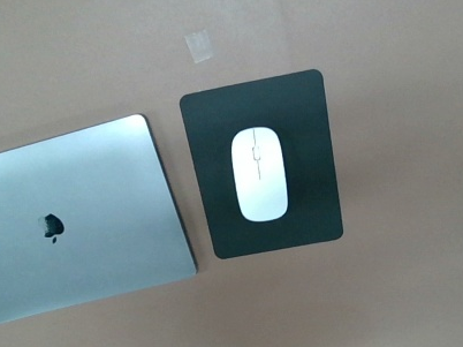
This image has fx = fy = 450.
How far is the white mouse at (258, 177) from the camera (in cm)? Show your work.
True size ≈ 10.8 cm
Edge pixels: (252, 129), (265, 220)
Apparent size = √((265 - 252)² + (220 - 129)²) = 92 px
Depth = focal length · true size / apparent size = 450 · 10.8 / 92 = 52.8 cm
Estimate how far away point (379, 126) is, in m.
0.51
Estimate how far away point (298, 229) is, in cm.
55.2
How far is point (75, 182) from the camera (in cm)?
52.2
